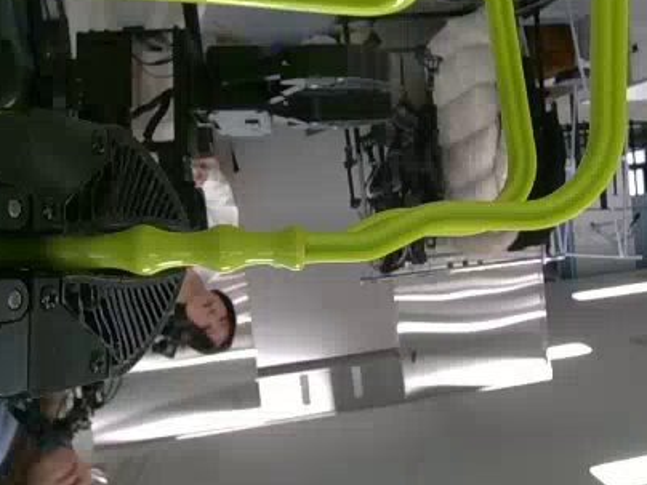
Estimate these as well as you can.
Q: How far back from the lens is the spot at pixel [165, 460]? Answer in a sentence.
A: The spot at pixel [165, 460] lies at roughly 4.20 meters from the camera.
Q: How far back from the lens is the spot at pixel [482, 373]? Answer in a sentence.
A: The spot at pixel [482, 373] lies at roughly 4.10 meters from the camera.
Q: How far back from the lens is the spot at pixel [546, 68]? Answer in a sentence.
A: The spot at pixel [546, 68] lies at roughly 3.71 meters from the camera.
